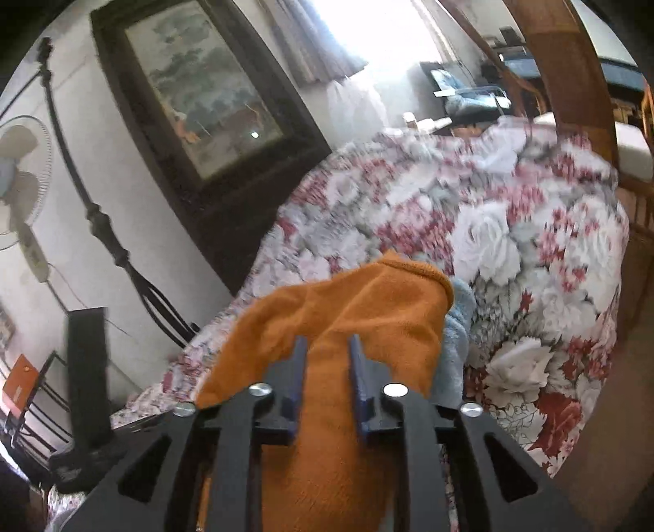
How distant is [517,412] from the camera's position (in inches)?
6.34

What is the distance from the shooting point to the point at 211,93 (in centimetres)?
63.1

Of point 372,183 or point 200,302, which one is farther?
point 200,302

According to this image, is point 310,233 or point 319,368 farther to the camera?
point 310,233

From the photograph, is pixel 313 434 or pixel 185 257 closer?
pixel 313 434

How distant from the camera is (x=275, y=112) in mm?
754

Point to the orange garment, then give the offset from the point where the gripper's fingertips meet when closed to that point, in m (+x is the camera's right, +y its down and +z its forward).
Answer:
(368, 303), offset (0.022, -0.022, 0.019)

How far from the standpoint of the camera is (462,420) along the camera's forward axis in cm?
6.3

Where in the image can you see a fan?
[20,184]

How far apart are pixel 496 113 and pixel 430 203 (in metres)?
1.457

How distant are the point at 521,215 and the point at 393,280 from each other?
184 millimetres

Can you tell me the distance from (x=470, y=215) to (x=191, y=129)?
2.774 ft

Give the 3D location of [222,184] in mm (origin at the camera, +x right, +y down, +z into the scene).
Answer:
(-350, -311, 739)

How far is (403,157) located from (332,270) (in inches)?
9.36

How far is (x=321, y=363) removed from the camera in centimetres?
12.0

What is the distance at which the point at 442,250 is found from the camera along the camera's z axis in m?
0.274

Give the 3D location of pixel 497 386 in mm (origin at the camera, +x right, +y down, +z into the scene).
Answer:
(166, 106, 189)

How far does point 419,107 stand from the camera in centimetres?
140.4

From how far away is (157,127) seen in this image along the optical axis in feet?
1.882
